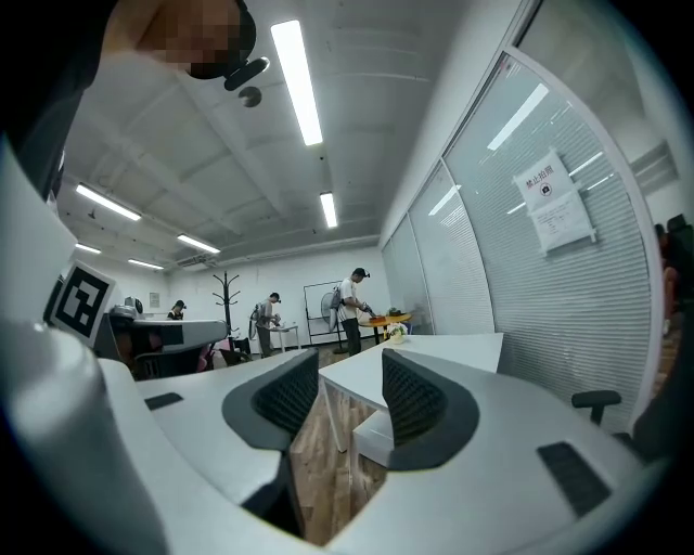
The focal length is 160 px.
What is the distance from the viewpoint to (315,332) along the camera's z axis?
443.2cm

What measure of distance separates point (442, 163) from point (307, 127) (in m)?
1.353

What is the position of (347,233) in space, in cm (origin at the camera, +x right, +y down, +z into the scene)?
(-4.4, -117.0, 479.0)

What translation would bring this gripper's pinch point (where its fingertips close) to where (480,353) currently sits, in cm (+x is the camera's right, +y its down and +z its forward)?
(80.2, 43.7, 66.5)

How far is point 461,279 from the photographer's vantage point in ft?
4.714

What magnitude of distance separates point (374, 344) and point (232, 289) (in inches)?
187.27

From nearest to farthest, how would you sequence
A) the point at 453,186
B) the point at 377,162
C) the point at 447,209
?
1. the point at 453,186
2. the point at 447,209
3. the point at 377,162

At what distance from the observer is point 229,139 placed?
176.8 centimetres

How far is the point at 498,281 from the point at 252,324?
4.454 m

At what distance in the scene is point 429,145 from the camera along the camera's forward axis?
4.562ft

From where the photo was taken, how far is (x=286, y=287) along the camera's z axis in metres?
4.738

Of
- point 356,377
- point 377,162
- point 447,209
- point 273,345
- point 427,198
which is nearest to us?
point 356,377

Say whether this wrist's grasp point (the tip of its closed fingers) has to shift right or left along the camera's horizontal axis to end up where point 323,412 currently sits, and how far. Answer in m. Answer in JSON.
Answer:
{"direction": "left", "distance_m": 0.315}

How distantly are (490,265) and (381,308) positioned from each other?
3678mm

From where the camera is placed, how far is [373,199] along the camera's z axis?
161.59 inches

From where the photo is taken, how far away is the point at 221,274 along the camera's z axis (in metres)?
4.873

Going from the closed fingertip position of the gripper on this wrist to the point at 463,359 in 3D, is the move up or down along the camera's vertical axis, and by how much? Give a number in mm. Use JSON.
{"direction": "down", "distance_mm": 460}

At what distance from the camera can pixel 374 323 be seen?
9.205ft

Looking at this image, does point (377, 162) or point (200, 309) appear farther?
point (200, 309)

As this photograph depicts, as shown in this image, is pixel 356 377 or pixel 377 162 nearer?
pixel 356 377

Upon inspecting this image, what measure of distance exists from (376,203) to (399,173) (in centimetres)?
187.0

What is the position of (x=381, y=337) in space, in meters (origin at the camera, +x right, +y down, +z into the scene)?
(0.901, 1.820, 4.375)

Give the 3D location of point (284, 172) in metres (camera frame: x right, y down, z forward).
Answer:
(-1.296, -2.017, 2.883)

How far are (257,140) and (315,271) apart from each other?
353.8 centimetres

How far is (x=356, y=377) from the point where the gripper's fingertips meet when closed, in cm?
98.7

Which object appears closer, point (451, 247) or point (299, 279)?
point (451, 247)

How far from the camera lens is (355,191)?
145.46 inches
